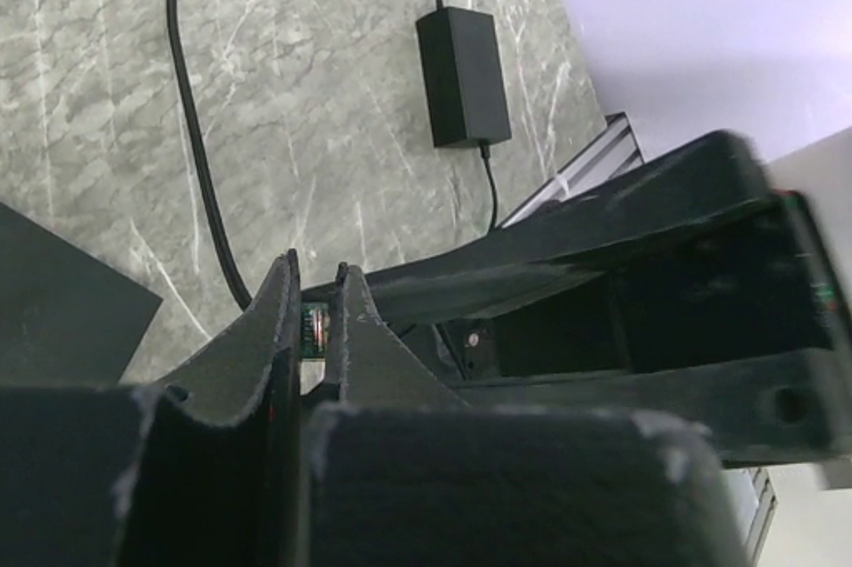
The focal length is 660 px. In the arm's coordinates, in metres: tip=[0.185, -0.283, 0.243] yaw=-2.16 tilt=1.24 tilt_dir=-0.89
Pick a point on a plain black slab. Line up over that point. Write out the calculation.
Plain black slab: at (9, 304)
Going straight down, the gripper lands at: (49, 315)
Gap right in the picture ≈ -0.018 m
Gap up in the picture ≈ 0.004 m
Picture right, in the arm's axes = (cos(yaw), sin(yaw)) = (cos(-2.16), sin(-2.16)) = (-0.556, -0.831)
Picture up, in the arm's axes = (-sin(yaw), cos(yaw)) = (0.831, -0.556)
Move = gap right × picture right + gap up × picture up = -0.018 × (-0.556, -0.831) + 0.004 × (0.831, -0.556) = (0.013, 0.013) m
Target = tip + move = (0.185, -0.283) + (0.013, 0.013) = (0.198, -0.270) m
Distance to move = √(0.013² + 0.013²) = 0.018 m
Lined up already (within 0.02 m)? 0.018 < 0.02, so yes
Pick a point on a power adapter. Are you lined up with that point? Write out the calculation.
Power adapter: at (457, 37)
Going straight down, the gripper lands at: (49, 315)
Gap right in the picture ≈ 0.263 m
Gap up in the picture ≈ 0.224 m
Picture right, in the arm's axes = (cos(yaw), sin(yaw)) = (cos(-2.16), sin(-2.16)) = (-0.556, -0.831)
Picture up, in the arm's axes = (-sin(yaw), cos(yaw)) = (0.831, -0.556)
Move = gap right × picture right + gap up × picture up = 0.263 × (-0.556, -0.831) + 0.224 × (0.831, -0.556) = (0.040, -0.343) m
Target = tip + move = (0.185, -0.283) + (0.040, -0.343) = (0.225, -0.626) m
Distance to move = √(0.040² + (-0.343)²) = 0.345 m
Lined up (within 0.02 m)? 0.345 ≥ 0.02, so no
